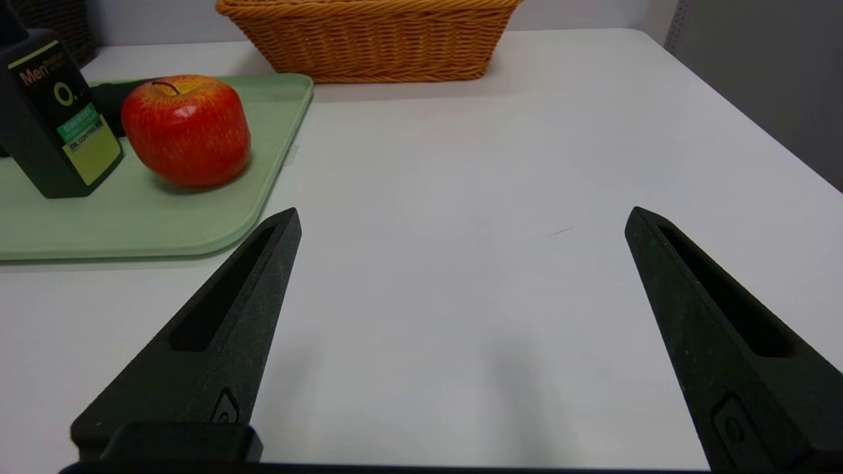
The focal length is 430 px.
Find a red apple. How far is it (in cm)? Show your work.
Position in the image: (182, 117)
Opposite edges: (173, 77), (200, 187)
Size in pixels = sqrt((200 - 173)^2 + (187 - 77)^2) = 113 px
Physical size ≈ 7.5 cm
Distance = focal length * physical size / size in pixels = 430 * 7.5 / 113 = 28.5 cm
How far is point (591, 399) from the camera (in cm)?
18.9
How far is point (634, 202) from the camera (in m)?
0.288
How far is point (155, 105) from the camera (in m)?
0.269
